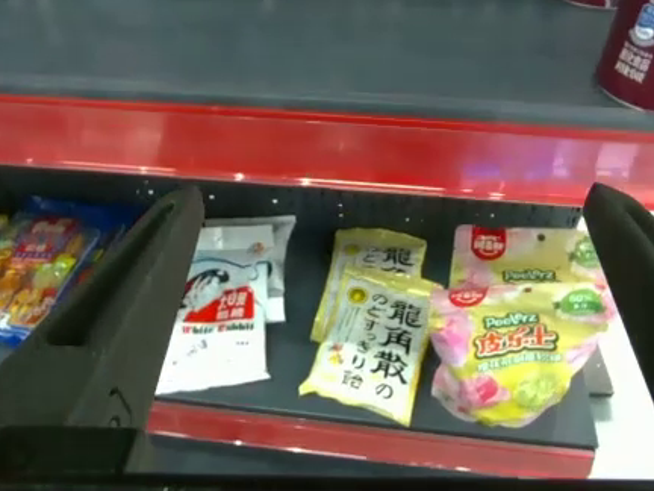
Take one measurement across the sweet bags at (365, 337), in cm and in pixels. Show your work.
Real size: about 11.9 cm
Opposite edges: (329, 327), (422, 354)
Size in pixels = sqrt((422 - 329)^2 + (354 - 327)^2) = 97 px
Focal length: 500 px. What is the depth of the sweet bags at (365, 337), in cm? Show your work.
Depth = focal length * real size / size in pixels = 500 * 11.9 / 97 = 61.3 cm
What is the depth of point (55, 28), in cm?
32.7
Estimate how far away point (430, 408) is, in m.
0.572
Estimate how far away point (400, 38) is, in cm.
30.2
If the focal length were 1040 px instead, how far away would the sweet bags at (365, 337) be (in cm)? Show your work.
Depth = focal length * real size / size in pixels = 1040 * 11.9 / 97 = 127.6 cm
